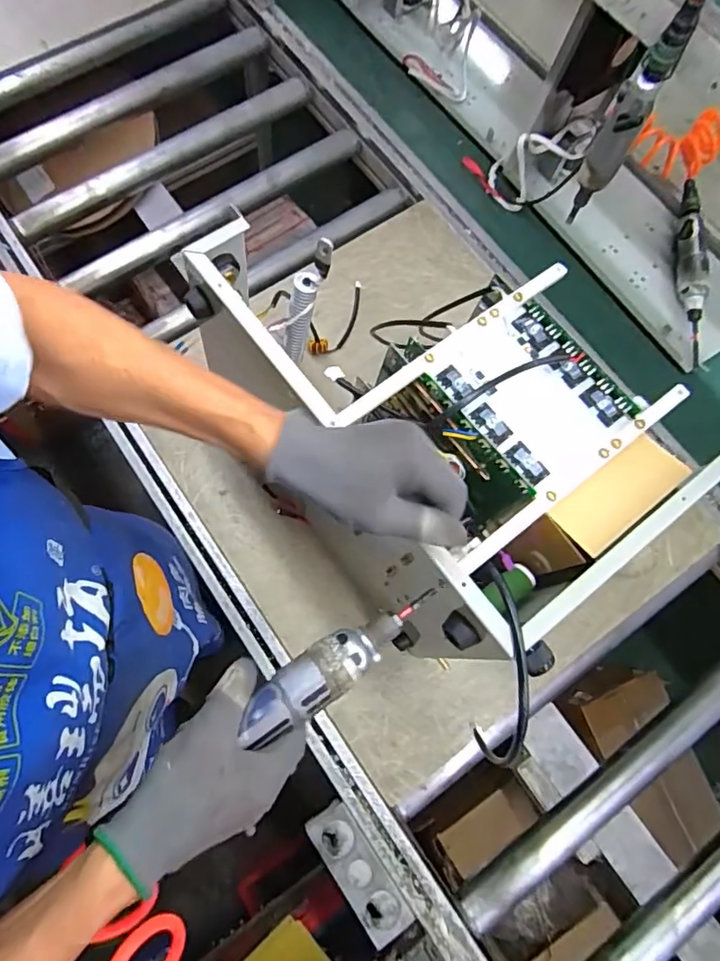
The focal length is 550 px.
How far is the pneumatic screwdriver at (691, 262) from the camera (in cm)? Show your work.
Edges: (691, 178), (691, 369)
Physical size across the line of sight: about 29.3 cm
Size in the image = 369 - 178 = 191 px
Distance = focal length * physical size / size in the image = 550 * 29.3 / 191 = 84.4 cm
